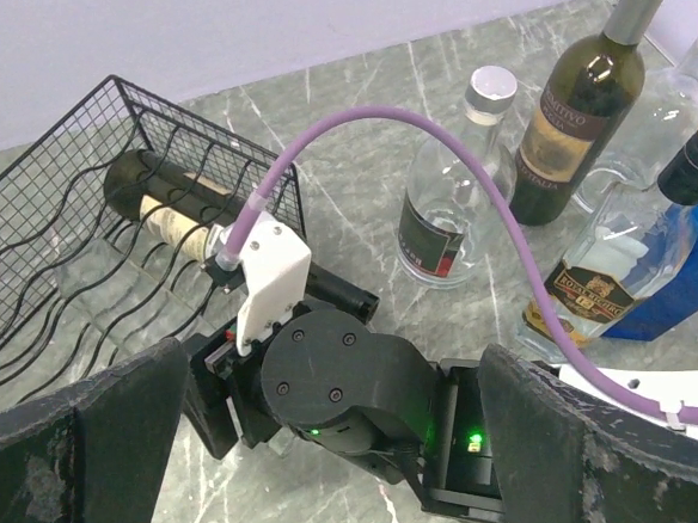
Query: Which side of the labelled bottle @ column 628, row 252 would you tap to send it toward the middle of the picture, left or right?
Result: Right
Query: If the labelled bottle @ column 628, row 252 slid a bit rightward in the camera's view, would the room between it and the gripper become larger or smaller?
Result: Larger
